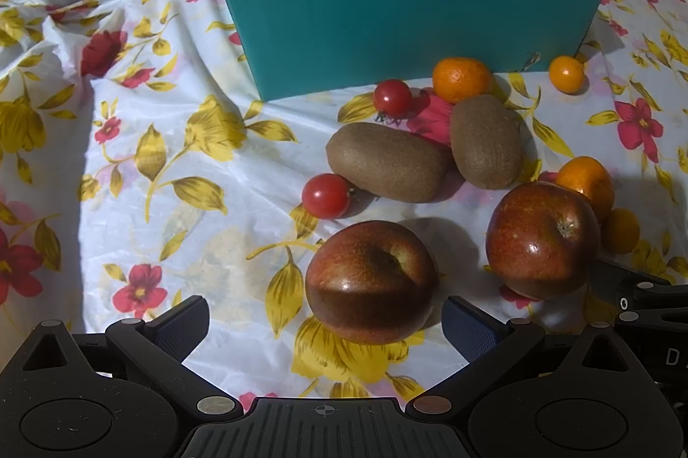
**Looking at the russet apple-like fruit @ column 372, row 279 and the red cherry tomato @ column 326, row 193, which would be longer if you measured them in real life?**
russet apple-like fruit

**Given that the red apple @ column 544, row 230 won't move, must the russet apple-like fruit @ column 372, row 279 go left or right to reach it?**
right

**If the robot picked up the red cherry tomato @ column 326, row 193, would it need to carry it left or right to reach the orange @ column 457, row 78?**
right

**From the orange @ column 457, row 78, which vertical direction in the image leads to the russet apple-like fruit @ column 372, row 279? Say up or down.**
down

